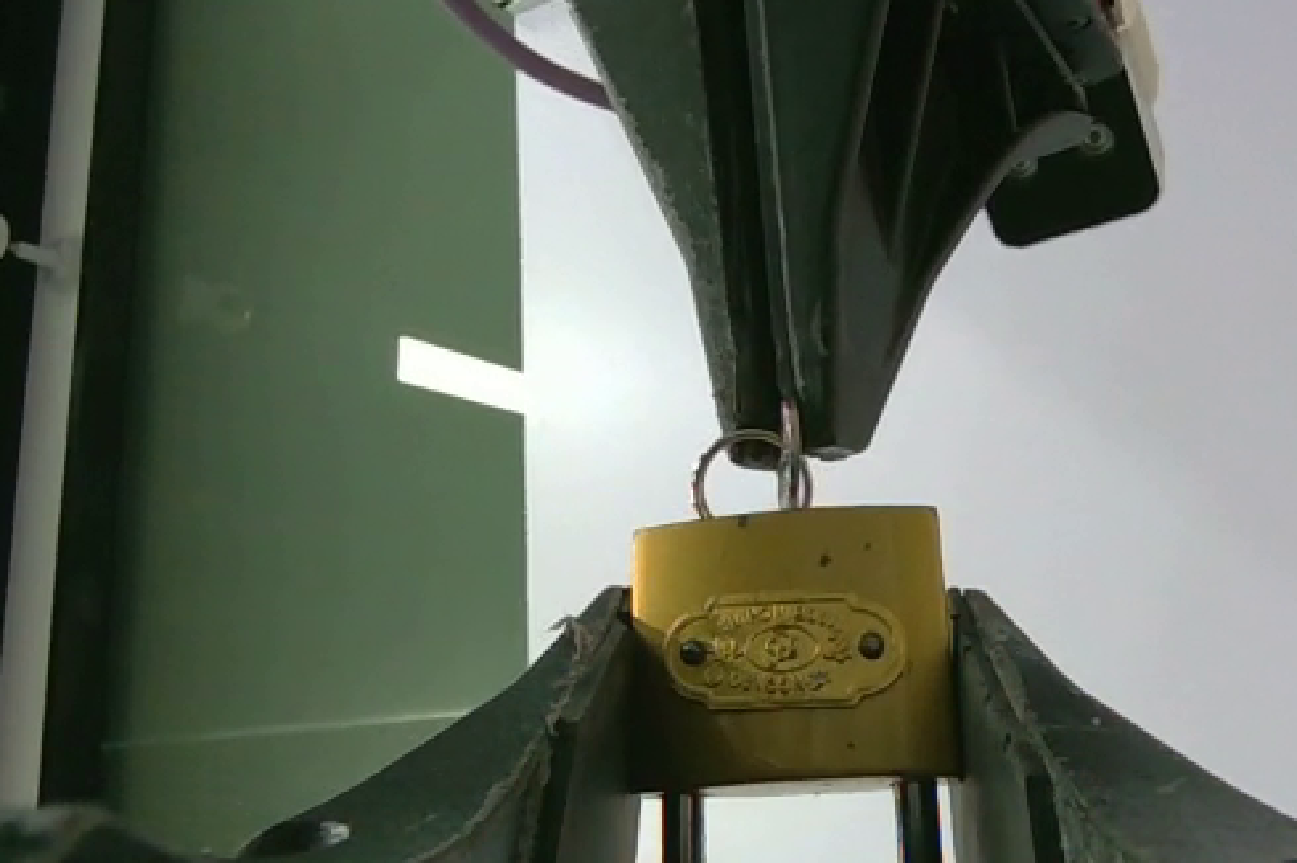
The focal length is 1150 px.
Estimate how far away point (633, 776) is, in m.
0.086
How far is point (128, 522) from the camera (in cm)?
291.9
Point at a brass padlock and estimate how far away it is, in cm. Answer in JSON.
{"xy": [787, 602], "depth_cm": 12.6}
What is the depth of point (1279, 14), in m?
0.696
